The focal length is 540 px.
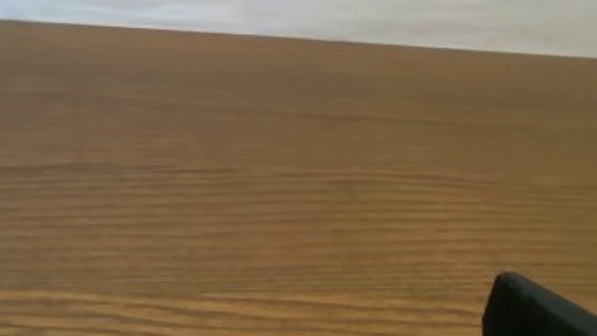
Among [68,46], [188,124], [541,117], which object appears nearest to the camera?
[188,124]

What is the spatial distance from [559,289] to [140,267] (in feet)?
0.874

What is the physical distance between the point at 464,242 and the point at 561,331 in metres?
0.322

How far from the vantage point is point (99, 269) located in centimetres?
31.3

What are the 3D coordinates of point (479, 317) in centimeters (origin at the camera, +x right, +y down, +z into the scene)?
(10.5, 8.8, 34.3)

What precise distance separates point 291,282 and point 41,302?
0.146 metres

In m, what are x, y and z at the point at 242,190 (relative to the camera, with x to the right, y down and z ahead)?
(-0.042, 0.016, 0.398)

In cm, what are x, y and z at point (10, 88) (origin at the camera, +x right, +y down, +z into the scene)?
(-26.0, -7.2, 45.3)

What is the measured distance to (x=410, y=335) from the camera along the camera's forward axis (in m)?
0.321

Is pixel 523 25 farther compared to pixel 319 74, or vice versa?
pixel 523 25

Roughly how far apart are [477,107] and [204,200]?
12.54 inches

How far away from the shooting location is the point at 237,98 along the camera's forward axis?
50.4 cm

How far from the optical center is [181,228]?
0.354m

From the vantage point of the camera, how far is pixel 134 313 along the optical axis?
0.294 metres

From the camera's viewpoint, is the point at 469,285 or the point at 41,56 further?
the point at 41,56

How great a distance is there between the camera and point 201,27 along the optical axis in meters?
0.611

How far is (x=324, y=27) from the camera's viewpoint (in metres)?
0.639

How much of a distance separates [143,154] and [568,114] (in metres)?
0.435

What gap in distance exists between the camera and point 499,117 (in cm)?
55.8

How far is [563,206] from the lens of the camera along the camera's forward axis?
0.452 metres

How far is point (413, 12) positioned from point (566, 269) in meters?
0.360

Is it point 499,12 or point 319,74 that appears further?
point 499,12

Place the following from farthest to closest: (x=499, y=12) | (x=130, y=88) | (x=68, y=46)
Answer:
(x=499, y=12), (x=68, y=46), (x=130, y=88)
